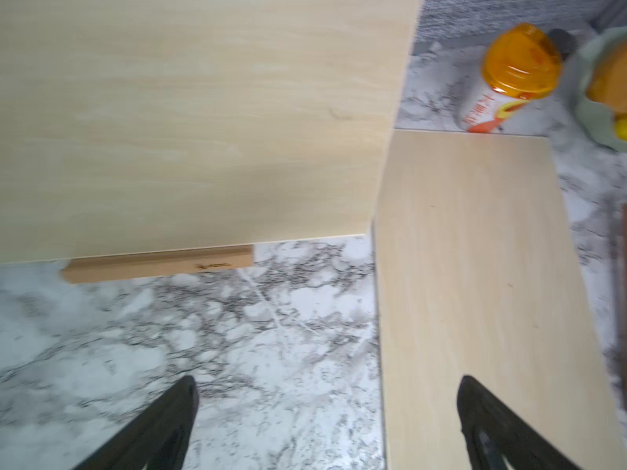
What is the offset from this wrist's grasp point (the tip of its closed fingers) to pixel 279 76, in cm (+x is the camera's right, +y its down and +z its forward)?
(-2.3, -14.2, 6.7)

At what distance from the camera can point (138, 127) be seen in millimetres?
183

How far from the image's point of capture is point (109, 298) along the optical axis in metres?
0.315

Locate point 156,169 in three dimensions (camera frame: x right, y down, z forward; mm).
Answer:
(-124, -48, 213)

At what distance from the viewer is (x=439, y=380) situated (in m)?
0.312

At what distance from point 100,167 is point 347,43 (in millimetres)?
198

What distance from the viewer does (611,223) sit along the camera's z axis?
388mm

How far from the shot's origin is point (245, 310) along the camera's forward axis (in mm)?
322

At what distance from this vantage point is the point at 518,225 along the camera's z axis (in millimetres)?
373

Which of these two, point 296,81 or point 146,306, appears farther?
point 146,306

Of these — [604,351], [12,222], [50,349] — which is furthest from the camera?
[604,351]

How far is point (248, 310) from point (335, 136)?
219mm

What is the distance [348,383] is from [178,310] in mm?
218

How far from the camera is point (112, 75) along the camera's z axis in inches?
6.12

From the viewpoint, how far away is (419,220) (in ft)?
1.195

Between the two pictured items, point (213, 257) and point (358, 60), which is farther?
point (213, 257)

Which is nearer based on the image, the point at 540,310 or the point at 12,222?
the point at 12,222

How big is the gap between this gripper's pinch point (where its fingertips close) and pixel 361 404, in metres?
0.254

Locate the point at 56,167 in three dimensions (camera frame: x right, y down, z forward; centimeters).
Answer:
(-19.2, -4.7, 20.4)

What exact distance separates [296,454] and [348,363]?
0.106 metres

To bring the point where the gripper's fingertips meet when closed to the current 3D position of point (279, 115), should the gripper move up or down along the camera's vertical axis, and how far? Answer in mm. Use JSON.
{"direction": "up", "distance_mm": 129}

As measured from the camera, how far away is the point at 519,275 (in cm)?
35.4

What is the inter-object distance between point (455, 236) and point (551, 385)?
209mm

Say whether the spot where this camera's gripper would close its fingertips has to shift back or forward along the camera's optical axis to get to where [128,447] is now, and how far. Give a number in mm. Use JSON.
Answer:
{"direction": "back", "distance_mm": 28}

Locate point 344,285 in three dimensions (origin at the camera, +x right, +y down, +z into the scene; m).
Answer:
(0.041, 0.062, 0.338)

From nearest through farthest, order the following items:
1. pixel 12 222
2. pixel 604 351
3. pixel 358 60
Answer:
pixel 358 60 < pixel 12 222 < pixel 604 351

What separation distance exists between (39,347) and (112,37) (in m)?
0.330
